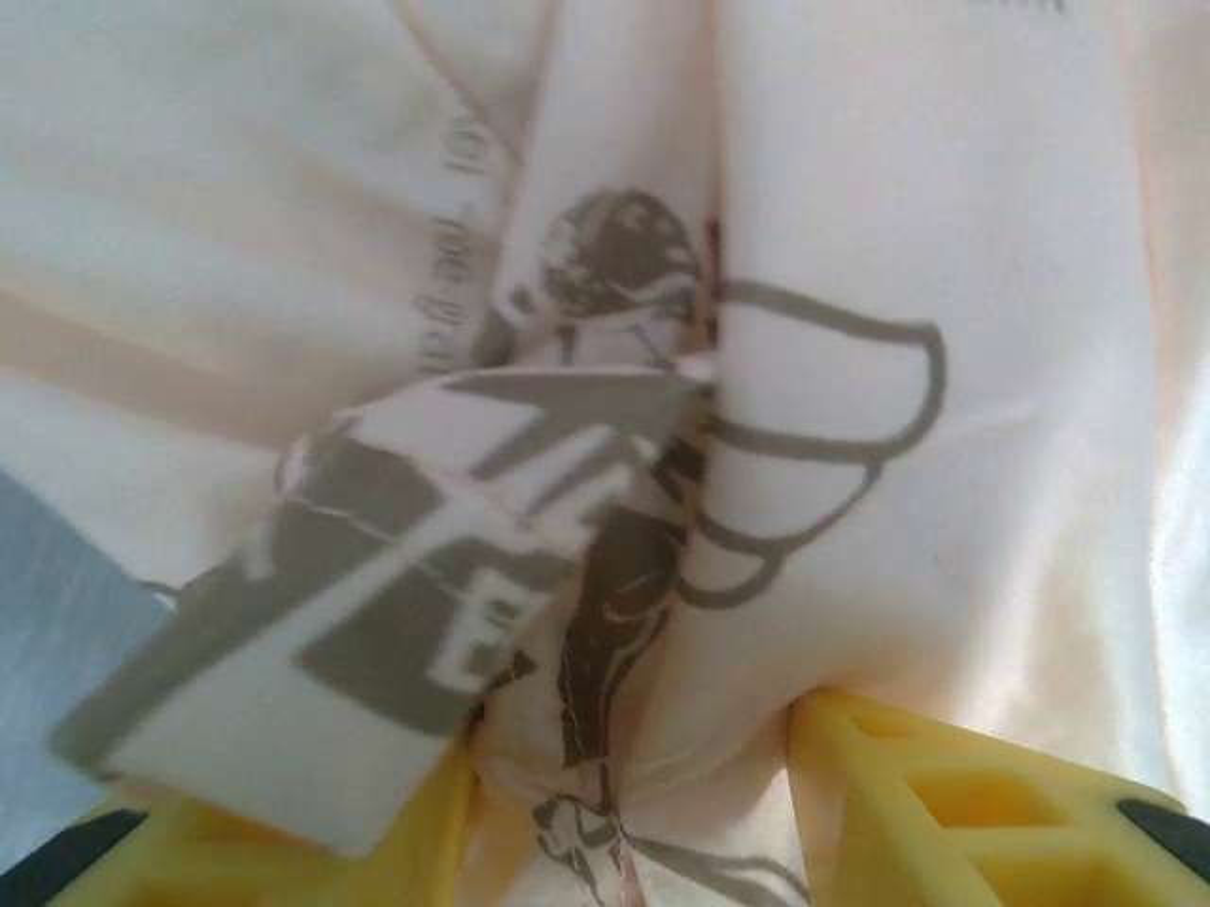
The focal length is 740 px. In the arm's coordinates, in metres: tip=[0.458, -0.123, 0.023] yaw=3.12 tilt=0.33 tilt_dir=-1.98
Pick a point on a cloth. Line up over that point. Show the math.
Cloth: pixel (643, 626)
Spot straight below the gripper: (624, 733)
Gap right in the picture ≈ 0.001 m
Gap up in the picture ≈ 0.016 m
Picture right, in the arm's axes = (cos(yaw), sin(yaw)) = (cos(3.12), sin(3.12)) = (-1.000, 0.022)
Picture up, in the arm's axes = (-sin(yaw), cos(yaw)) = (-0.022, -1.000)
Move = gap right × picture right + gap up × picture up = 0.001 × (-1.000, 0.022) + 0.016 × (-0.022, -1.000) = (-0.001, -0.016) m
New position = tip + move = (0.458, -0.123) + (-0.001, -0.016) = (0.457, -0.139) m
Distance to move = √((-0.001)² + (-0.016)²) = 0.016 m
Lined up before the move (within 0.02 m)? 0.016 < 0.02, so yes
